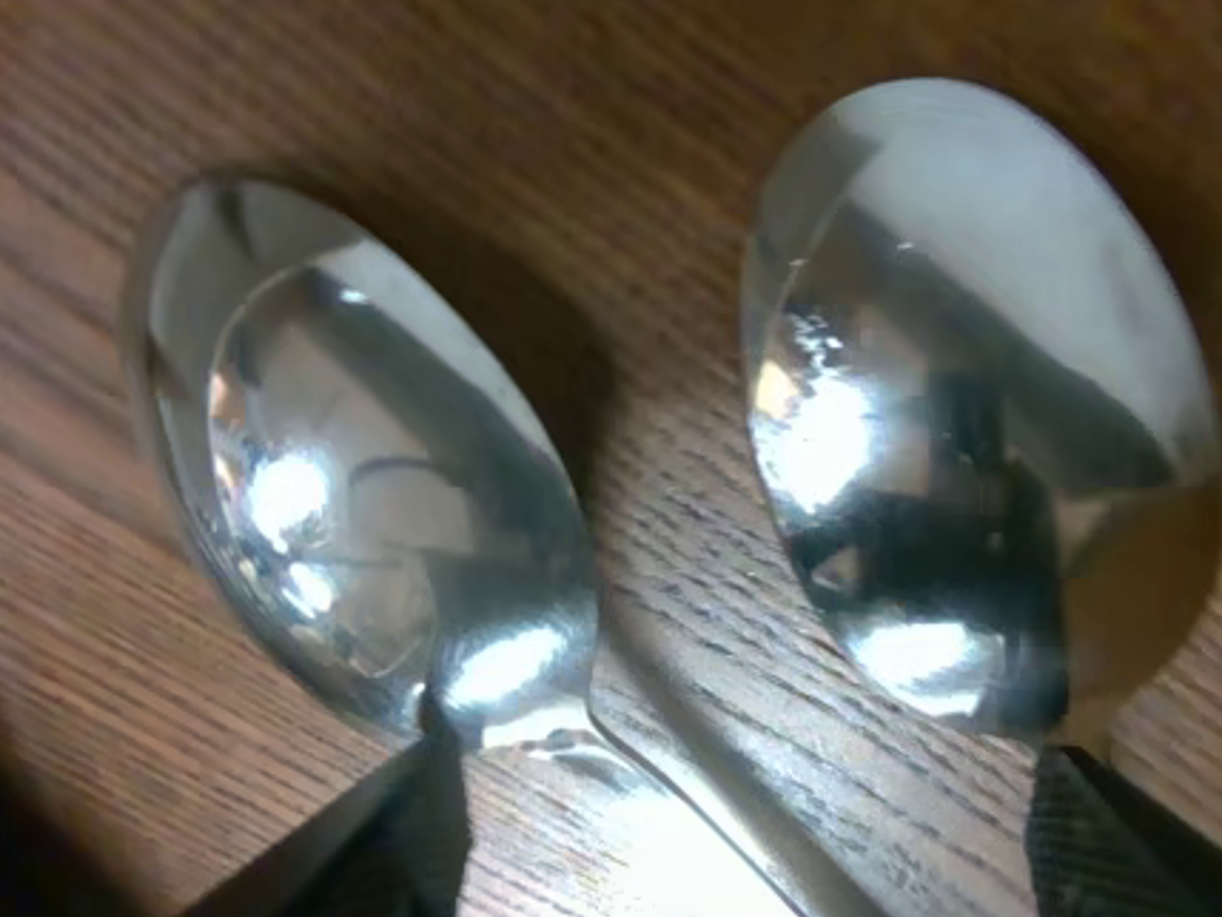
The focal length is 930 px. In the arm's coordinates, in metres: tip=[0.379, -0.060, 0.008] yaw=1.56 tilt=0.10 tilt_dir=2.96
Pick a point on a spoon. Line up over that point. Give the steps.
Spoon: at (343, 439)
Spot straight below the gripper: (735, 688)
Gap right in the picture ≈ -0.038 m
Gap up in the picture ≈ 0.035 m
Picture right, in the arm's axes = (cos(yaw), sin(yaw)) = (cos(1.56), sin(1.56)) = (0.011, 1.000)
Picture up, in the arm's axes = (-sin(yaw), cos(yaw)) = (-1.000, 0.011)
Move = gap right · picture right + gap up · picture up = -0.038 · (0.011, 1.000) + 0.035 · (-1.000, 0.011) = (-0.035, -0.038) m
New position = tip + move = (0.379, -0.060) + (-0.035, -0.038) = (0.344, -0.098) m
Length of the move = √((-0.035)² + (-0.038)²) = 0.052 m
Lined up before the move (within 0.02 m)? 0.052 ≥ 0.02, so no
